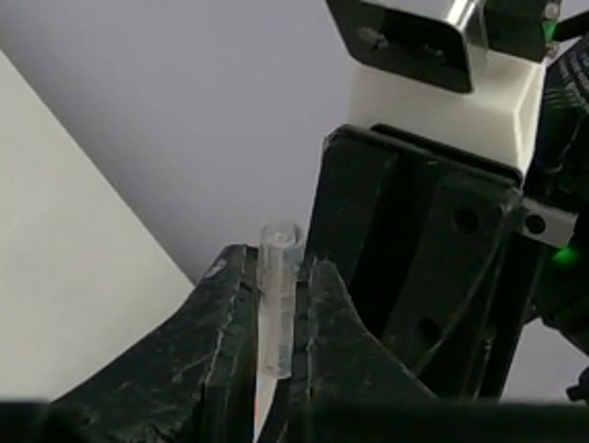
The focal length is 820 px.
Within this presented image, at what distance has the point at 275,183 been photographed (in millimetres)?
828

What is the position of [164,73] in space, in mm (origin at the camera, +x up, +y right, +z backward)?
(148, -129, -806)

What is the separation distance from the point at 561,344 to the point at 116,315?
0.428 metres

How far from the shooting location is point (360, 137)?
0.245 m

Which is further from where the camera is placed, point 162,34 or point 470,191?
point 162,34

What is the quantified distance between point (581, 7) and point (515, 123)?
1.636 ft

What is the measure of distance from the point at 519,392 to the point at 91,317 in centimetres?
43.4

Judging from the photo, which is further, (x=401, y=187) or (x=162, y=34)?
(x=162, y=34)

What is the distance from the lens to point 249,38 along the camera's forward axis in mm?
770

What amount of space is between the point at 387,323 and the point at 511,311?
0.144 ft

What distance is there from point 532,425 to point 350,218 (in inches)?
8.03

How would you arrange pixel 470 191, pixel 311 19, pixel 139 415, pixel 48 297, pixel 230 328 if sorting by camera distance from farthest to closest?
pixel 311 19, pixel 48 297, pixel 470 191, pixel 230 328, pixel 139 415

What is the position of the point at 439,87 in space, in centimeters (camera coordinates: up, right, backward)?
(4.0, 4.3, -24.0)

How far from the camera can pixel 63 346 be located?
0.670 meters

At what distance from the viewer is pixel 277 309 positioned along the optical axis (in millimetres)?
130

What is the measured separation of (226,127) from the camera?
0.815m

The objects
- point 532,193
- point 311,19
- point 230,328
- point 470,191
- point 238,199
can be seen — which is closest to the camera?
point 230,328

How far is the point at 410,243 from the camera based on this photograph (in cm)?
24.1

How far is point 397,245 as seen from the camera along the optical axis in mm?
243

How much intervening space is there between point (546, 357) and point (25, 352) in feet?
1.612

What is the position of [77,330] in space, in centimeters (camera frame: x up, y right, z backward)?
(-9.1, -18.2, -69.2)

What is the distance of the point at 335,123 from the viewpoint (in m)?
0.784

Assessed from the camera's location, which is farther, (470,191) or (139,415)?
(470,191)
